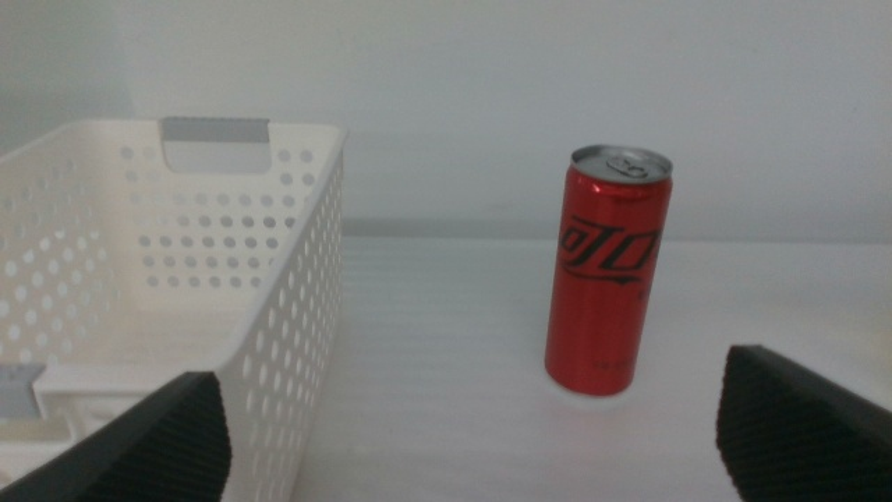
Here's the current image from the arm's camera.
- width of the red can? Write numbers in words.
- five centimetres
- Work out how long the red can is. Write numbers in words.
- fifteen centimetres
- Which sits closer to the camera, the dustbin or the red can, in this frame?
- the red can
